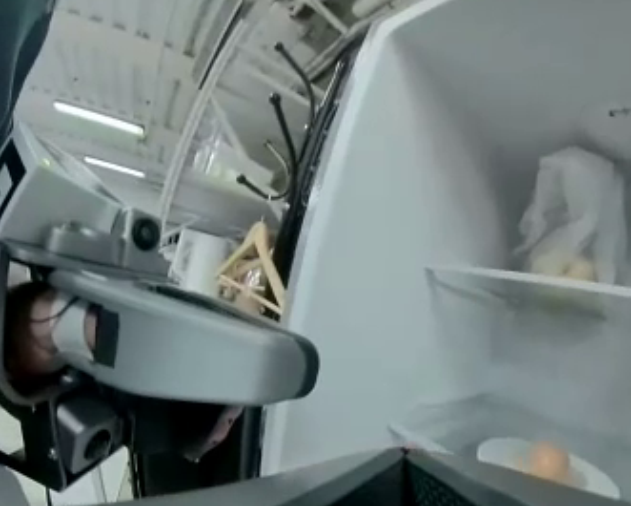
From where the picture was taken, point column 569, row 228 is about 26.7 centimetres away.
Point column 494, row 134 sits 34.1 centimetres from the camera.
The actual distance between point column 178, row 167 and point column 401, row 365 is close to 92.8 centimetres.
